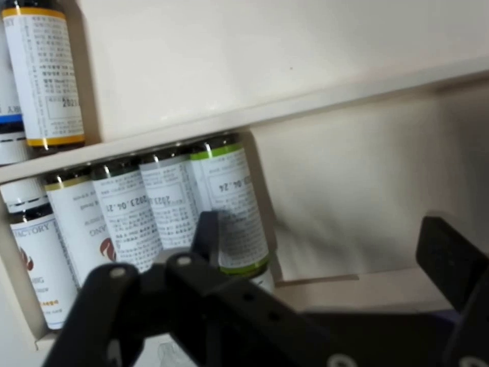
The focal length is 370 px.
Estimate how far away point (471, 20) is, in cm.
15.0
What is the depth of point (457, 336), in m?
0.077
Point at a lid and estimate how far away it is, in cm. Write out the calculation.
Position in the image: (7, 151)
Edges: (5, 133), (8, 164)
Size in the image = √((8 − 5)² + (164 − 133)²) = 31 px
Actual size ≈ 1.4 cm
Depth = focal length × actual size / size in the image = 370 × 1.4 / 31 = 16.7 cm
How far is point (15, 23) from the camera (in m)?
0.159
